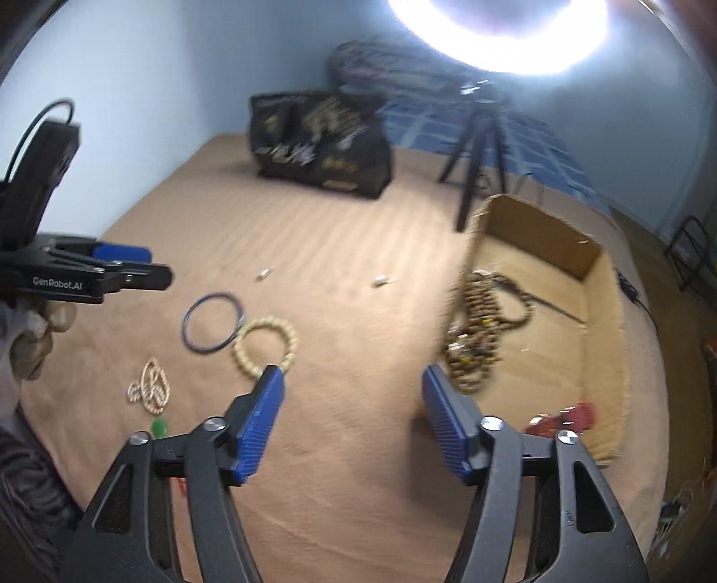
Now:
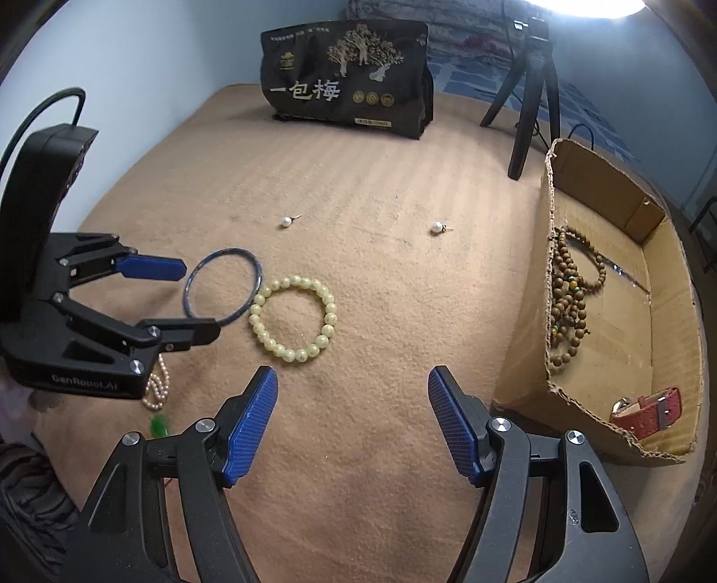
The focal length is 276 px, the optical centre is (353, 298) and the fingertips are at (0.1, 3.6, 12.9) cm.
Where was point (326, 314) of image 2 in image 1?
[289, 345]
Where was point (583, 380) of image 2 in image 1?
[499, 398]
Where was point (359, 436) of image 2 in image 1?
[309, 434]
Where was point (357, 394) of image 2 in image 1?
[308, 404]
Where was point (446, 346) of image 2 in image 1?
[378, 371]
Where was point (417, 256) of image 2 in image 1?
[362, 303]
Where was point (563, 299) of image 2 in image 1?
[476, 334]
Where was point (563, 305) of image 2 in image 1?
[475, 339]
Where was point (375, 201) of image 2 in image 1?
[333, 258]
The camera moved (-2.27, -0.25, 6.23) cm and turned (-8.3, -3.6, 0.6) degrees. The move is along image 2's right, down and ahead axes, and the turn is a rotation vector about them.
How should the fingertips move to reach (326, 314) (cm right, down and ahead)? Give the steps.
Match in image 1: (289, 345)
Lens distortion: too large to triangulate
Depth by eye ≈ 17.6 cm
Right of the camera = (x − centre x) × depth ÷ focal length = (326 − 353) × 17.6 ÷ 276 = -1.7 cm
Down from the camera = (y − centre y) × depth ÷ focal length = (314 − 298) × 17.6 ÷ 276 = 1.0 cm
From the fingertips = (right, down, depth) − fingertips = (-1.7, 1.0, 17.6) − (0.1, 3.6, 12.9) = (-1.8, -2.6, 4.7) cm
Between the fingers? no
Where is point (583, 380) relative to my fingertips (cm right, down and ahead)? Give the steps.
Match in image 1: (499, 398)
Lens distortion: too large to triangulate
Depth by eye ≈ 13.0 cm
Right of the camera ≈ 15.4 cm
Down from the camera ≈ 5.5 cm
From the fingertips = (right, down, depth) − fingertips = (15.4, 5.5, 13.0) − (0.1, 3.6, 12.9) = (15.3, 1.9, 0.1) cm
Between the fingers? no
